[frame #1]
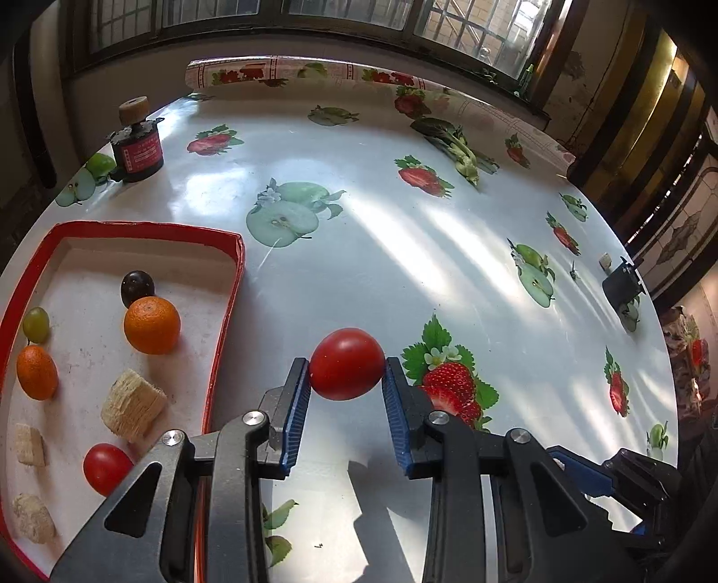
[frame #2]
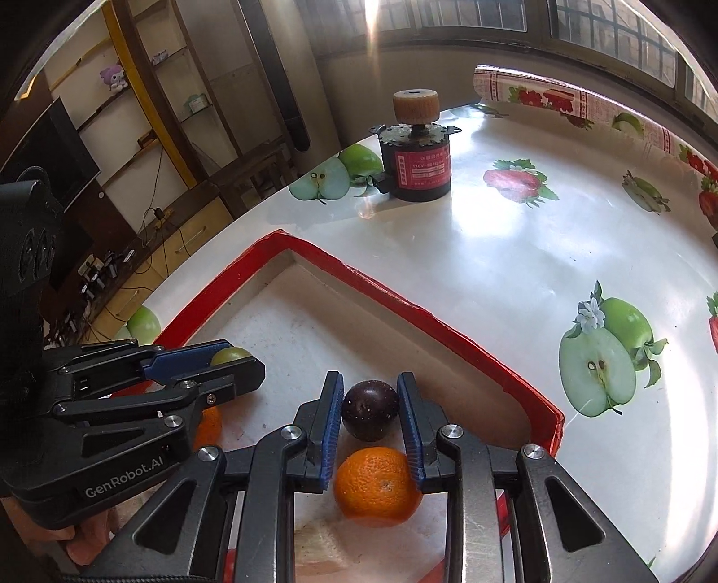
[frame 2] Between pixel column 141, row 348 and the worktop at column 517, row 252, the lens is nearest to pixel column 141, row 348.
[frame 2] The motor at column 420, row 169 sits 0.19 metres from the camera.
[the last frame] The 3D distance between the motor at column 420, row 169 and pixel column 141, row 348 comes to 0.23 metres.
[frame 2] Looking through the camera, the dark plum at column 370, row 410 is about 0.11 metres away.
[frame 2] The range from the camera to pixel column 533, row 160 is 0.23 metres.
